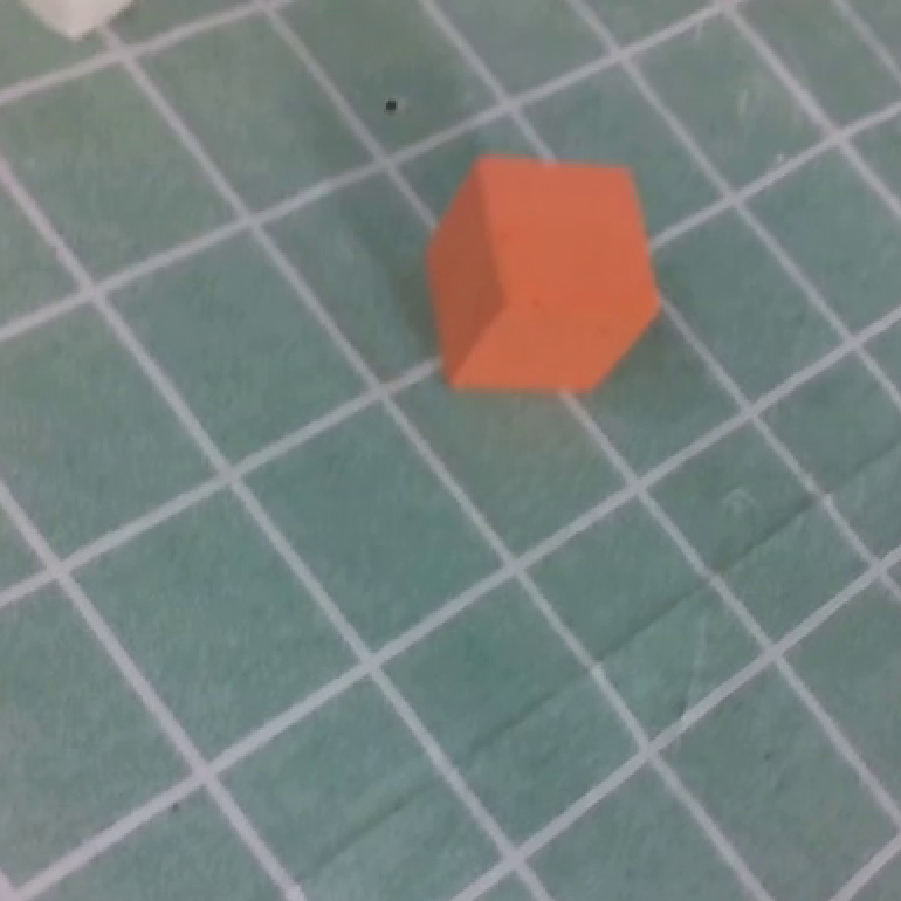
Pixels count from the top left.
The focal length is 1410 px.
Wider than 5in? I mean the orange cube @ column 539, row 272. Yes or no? no
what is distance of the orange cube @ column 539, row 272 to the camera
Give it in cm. 29.0
